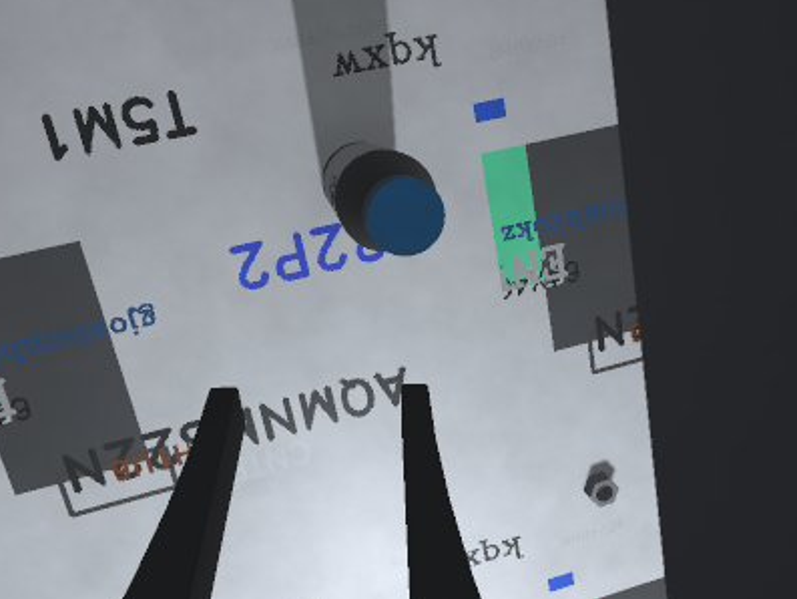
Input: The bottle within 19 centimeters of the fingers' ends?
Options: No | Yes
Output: Yes
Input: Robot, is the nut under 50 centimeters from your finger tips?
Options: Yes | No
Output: Yes
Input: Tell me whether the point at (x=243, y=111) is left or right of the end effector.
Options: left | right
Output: left
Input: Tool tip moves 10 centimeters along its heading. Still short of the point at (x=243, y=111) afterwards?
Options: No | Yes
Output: Yes
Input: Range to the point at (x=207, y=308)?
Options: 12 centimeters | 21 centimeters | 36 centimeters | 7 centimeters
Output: 36 centimeters
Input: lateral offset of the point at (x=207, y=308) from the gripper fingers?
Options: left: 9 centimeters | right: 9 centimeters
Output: left: 9 centimeters
